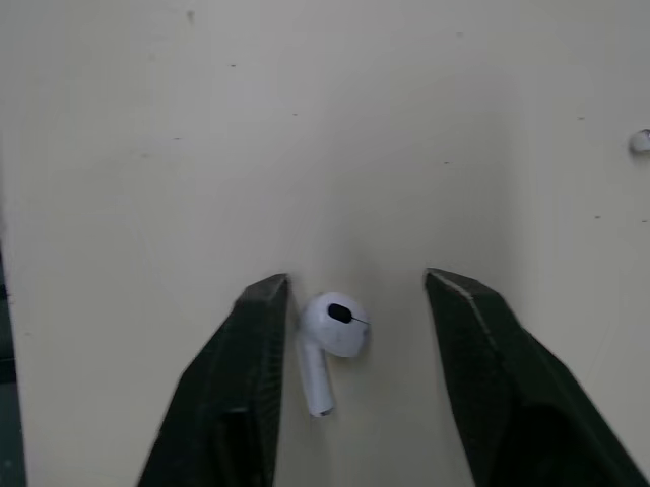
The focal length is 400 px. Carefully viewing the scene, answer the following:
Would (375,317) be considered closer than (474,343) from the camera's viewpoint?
No

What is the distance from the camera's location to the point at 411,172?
4.04 inches

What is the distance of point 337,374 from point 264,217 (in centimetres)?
4.4

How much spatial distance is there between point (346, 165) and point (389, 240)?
0.88 inches

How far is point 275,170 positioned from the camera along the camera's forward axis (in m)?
0.101

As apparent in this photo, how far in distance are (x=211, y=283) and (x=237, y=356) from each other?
1.55 inches

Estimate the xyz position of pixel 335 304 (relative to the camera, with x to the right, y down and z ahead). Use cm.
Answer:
(0.2, 1.5, 9.9)

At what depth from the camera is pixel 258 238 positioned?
0.102m

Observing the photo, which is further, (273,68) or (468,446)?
(273,68)

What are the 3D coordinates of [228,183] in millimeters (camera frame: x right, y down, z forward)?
(-25, -16, 101)

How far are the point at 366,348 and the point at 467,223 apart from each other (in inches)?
1.65

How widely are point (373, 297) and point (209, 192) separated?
5.0 centimetres

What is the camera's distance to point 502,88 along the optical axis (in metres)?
0.102

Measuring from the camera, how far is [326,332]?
3.83 inches

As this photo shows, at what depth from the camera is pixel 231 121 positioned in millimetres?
100

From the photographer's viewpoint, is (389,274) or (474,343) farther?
(389,274)

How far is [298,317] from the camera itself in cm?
10.1

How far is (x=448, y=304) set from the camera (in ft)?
0.268

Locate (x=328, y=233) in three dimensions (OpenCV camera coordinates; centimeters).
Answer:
(0.1, -0.3, 10.2)

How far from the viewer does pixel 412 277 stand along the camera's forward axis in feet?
0.336

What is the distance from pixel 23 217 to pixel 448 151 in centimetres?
11.0
